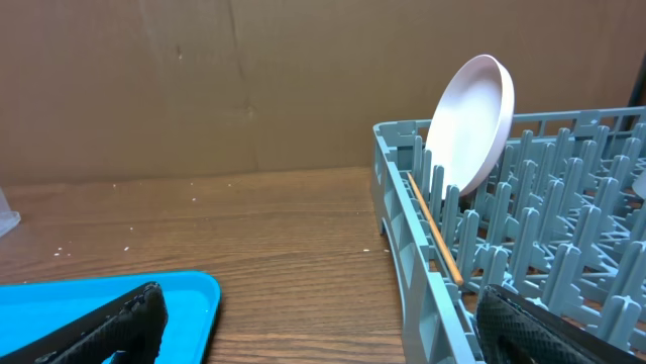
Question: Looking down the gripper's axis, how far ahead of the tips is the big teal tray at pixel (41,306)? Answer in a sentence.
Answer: The approach depth from the fingertips to the big teal tray at pixel (41,306) is about 193 mm.

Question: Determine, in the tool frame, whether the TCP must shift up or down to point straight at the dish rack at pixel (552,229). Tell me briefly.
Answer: Go down.

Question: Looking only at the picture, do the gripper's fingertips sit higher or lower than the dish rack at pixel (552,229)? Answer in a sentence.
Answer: The gripper's fingertips are lower in the picture.

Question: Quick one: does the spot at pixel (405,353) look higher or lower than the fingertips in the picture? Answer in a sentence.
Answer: The spot at pixel (405,353) is lower in the picture.

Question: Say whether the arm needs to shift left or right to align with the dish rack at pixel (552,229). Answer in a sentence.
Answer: To line up with the dish rack at pixel (552,229), the gripper must shift right.

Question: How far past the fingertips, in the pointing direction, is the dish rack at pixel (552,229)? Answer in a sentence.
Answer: Moving straight along its axis, the tool tip reaches the level of the dish rack at pixel (552,229) after 238 mm.

